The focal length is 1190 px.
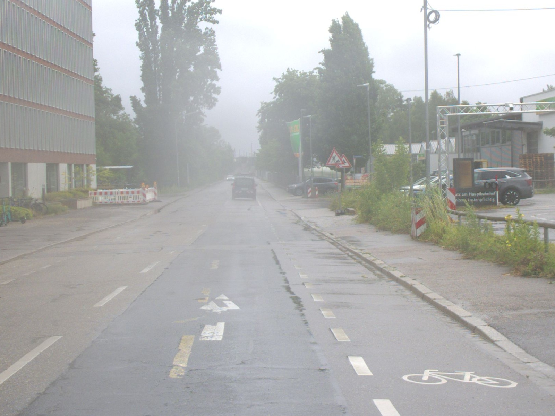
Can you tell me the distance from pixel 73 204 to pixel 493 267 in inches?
2105

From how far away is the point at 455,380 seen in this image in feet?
30.7

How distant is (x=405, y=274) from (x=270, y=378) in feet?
35.2

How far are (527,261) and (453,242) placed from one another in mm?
7627

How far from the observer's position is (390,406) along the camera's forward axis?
815cm

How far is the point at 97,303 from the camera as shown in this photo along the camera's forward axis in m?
14.6

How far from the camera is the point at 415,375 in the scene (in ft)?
30.0

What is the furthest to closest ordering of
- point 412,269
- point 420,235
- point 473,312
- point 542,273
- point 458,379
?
point 420,235 → point 412,269 → point 542,273 → point 473,312 → point 458,379

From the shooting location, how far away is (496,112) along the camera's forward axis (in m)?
35.0

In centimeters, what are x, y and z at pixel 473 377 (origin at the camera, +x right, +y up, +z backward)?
(155, -133, -944)

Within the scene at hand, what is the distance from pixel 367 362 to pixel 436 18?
2167cm

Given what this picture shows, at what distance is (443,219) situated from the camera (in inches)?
1187

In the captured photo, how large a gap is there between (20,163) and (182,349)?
228ft

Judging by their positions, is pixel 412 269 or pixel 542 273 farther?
pixel 412 269

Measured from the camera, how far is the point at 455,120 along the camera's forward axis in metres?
35.3

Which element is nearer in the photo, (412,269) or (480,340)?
(480,340)

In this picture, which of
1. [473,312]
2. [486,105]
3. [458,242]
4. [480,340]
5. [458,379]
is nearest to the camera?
[458,379]

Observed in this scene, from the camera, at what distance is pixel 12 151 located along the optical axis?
7600 cm

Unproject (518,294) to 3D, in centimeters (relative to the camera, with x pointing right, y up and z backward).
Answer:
(309, -110, -1532)

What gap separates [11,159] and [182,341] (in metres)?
69.0

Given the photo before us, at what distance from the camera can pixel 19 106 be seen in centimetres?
7785

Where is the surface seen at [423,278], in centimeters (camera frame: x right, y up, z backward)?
(225, -108, -1838)

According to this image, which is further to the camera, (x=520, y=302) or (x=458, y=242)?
(x=458, y=242)
